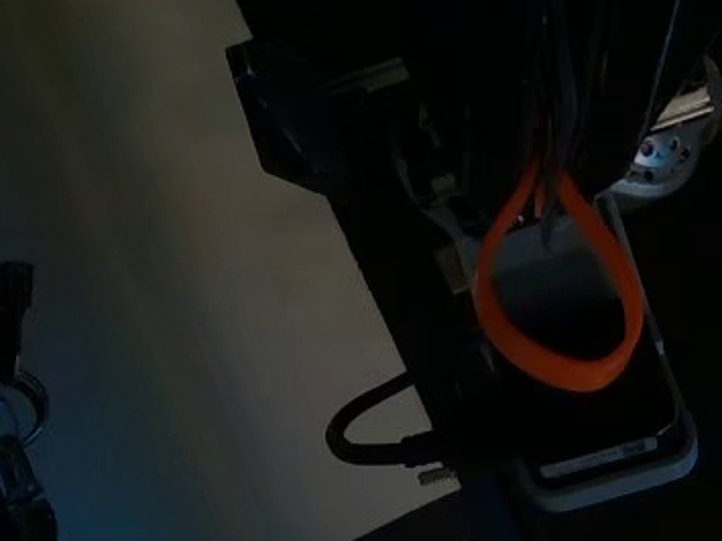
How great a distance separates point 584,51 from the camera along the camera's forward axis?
76 millimetres

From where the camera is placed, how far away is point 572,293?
21.4cm

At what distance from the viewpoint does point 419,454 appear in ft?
0.723

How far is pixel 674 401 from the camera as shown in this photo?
0.633 feet

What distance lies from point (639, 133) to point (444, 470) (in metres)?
0.153

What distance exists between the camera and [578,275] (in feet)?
0.700

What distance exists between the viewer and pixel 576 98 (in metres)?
0.081

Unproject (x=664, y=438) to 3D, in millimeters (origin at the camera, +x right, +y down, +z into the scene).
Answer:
(74, 41, 189)

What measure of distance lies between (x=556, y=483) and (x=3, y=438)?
0.152 metres

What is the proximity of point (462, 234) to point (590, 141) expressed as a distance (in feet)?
0.383

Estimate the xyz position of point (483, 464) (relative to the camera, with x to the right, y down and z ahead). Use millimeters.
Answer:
(32, 51, 208)

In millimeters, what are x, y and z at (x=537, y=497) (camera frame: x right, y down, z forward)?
(44, 57, 194)

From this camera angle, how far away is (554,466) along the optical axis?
197 mm

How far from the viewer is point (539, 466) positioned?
0.198 meters

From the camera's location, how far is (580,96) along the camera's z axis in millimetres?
81
